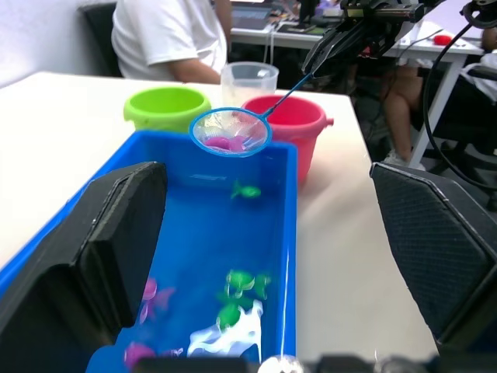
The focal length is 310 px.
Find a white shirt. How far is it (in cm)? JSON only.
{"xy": [156, 31], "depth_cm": 83.3}
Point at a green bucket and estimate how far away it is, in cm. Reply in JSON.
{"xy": [165, 108], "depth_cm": 44.1}
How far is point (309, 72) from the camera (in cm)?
30.8
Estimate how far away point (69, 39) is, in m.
0.85
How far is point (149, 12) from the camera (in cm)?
81.7
